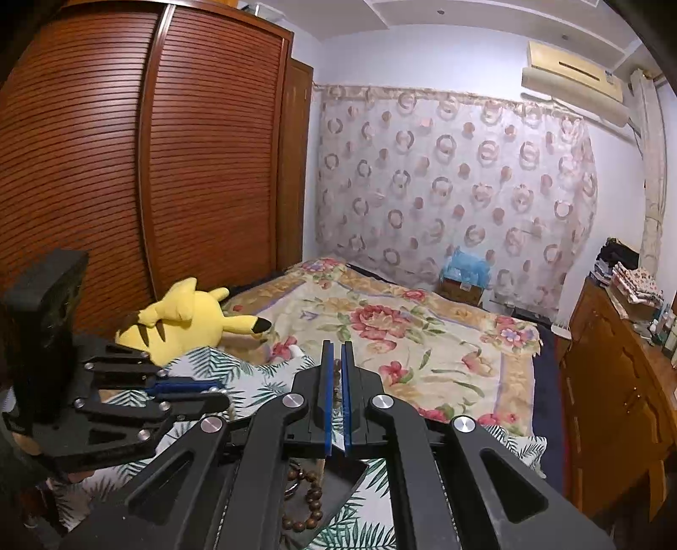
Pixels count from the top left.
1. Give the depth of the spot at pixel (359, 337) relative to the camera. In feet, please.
Around 3.4ft.
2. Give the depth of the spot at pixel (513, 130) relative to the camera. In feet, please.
Around 4.2ft.
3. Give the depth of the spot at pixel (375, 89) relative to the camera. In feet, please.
Around 5.4ft.
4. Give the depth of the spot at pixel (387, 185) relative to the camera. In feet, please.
Around 6.3ft.
